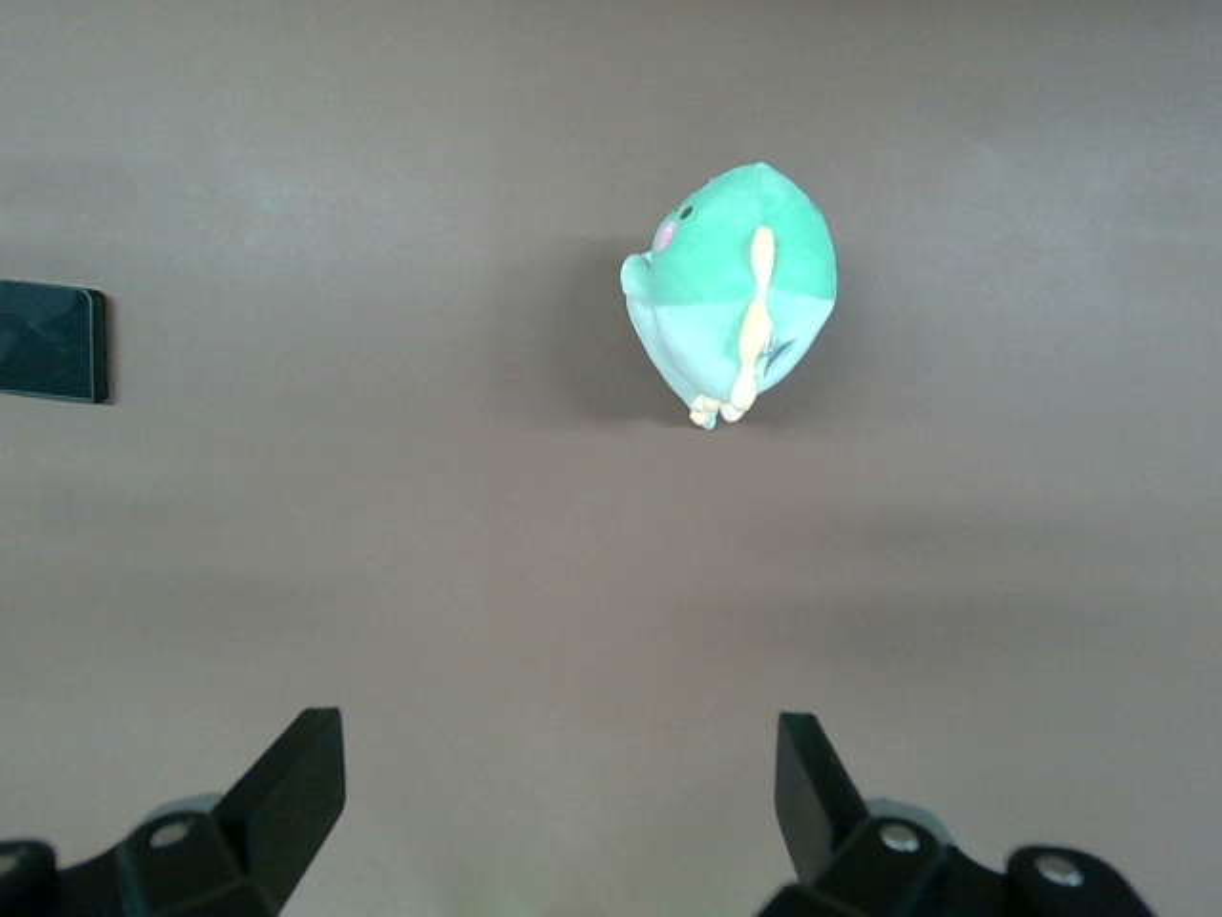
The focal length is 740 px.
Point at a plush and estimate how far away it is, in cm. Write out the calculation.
Pixel: (732, 291)
Opposite edges: (666, 216), (797, 360)
Size in pixels = sqrt((797 - 666)**2 + (360 - 216)**2) = 195 px
Actual size ~ 10.7 cm
Depth = focal length * actual size / size in pixels = 740 * 10.7 / 195 = 40.6 cm
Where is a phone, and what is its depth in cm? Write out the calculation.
Pixel: (52, 325)
Opposite edges: (54, 285), (54, 398)
Size in pixels = 398 - 285 = 113 px
Actual size ~ 8.3 cm
Depth = focal length * actual size / size in pixels = 740 * 8.3 / 113 = 54.4 cm
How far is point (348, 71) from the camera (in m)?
0.526
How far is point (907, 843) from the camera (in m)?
0.102
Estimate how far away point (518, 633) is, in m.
0.601
